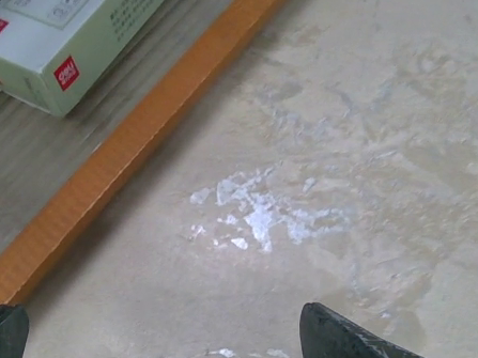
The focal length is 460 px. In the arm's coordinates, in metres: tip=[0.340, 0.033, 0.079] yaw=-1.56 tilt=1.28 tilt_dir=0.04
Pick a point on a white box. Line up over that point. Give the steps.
White box: at (43, 45)
Going straight down, the gripper lands at: (184, 352)
Offset right in the picture ≈ -0.058 m
Offset up in the picture ≈ 0.129 m
Picture right, in the arm's axes = (cos(yaw), sin(yaw)) = (cos(-1.56), sin(-1.56)) = (0.011, -1.000)
Picture up, in the arm's axes = (-sin(yaw), cos(yaw)) = (1.000, 0.011)
Move = offset right × picture right + offset up × picture up = -0.058 × (0.011, -1.000) + 0.129 × (1.000, 0.011) = (0.128, 0.059) m
New position = tip + move = (0.340, 0.033) + (0.128, 0.059) = (0.468, 0.092) m
Distance to move = √(0.128² + 0.059²) = 0.141 m
Lined up to begin with (within 0.02 m)? 0.141 ≥ 0.02, so no
